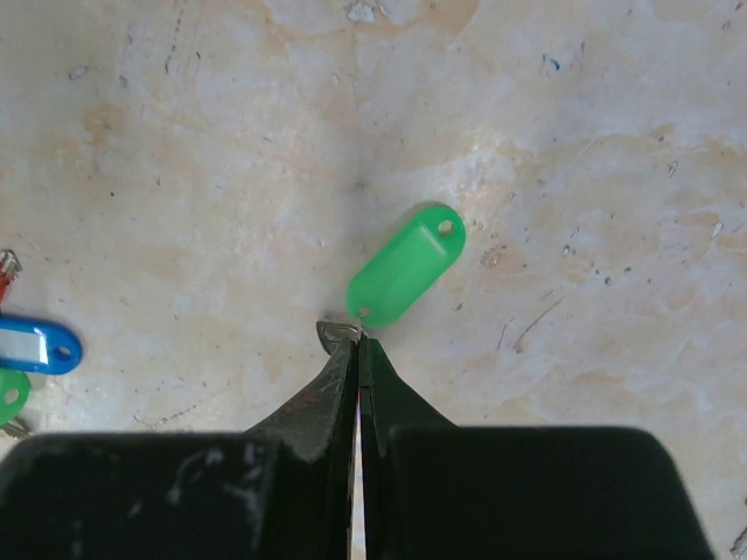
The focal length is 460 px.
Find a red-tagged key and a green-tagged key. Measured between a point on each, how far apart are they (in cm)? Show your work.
Red-tagged key: at (8, 261), depth ≈ 16.0 cm
Green-tagged key: at (428, 244), depth ≈ 15.2 cm
Offset across the image ≈ 14.7 cm
Depth offset = 16.0 - 15.2 = 0.8 cm
Straight-line distance = √(offset across the image² + depth offset²) = √(14.7² + 0.8²) = 14.7 cm
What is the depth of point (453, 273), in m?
0.164
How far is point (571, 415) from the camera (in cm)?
19.1
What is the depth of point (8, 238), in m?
0.156
